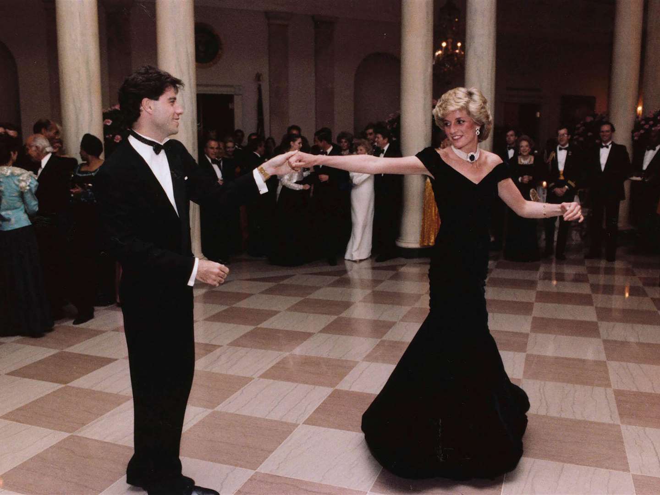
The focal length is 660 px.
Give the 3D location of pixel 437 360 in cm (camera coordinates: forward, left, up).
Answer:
(305, -49, -52)

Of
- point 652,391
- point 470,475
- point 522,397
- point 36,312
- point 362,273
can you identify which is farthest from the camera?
point 362,273

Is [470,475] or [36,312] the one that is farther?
[36,312]

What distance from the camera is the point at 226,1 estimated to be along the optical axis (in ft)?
43.2

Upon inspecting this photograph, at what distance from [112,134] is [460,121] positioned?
208 inches

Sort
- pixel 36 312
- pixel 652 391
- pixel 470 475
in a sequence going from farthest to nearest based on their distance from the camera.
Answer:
pixel 36 312
pixel 652 391
pixel 470 475

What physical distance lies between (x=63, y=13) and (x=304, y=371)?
4599mm

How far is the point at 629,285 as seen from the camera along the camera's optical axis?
7121mm

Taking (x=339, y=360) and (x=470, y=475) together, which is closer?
(x=470, y=475)

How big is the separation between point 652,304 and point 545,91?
492 inches

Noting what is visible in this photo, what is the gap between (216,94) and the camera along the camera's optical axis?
44.6ft

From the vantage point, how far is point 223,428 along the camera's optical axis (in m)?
3.55

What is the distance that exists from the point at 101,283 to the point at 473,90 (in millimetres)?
4695

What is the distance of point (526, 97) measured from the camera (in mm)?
17385

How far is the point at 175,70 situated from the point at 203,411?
4.46m

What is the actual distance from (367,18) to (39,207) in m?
10.6

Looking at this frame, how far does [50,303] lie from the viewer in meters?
5.89

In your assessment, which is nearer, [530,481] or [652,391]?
[530,481]

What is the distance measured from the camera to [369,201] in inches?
348

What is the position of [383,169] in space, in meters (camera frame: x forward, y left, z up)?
(3.07, -0.25, 0.36)

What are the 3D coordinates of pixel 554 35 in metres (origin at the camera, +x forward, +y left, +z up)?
(17.14, -5.83, 5.50)

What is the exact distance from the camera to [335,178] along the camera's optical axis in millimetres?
8712

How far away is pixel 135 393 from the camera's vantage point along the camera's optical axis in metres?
2.63
